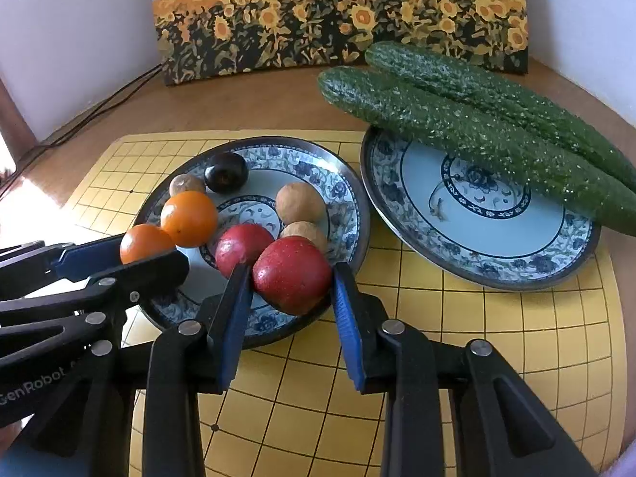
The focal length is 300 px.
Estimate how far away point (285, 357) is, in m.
0.126
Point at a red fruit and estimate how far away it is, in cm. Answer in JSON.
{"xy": [291, 274], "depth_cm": 10.5}
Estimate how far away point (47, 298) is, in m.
0.073
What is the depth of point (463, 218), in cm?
15.2
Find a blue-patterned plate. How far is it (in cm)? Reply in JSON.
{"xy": [495, 233], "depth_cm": 14.1}
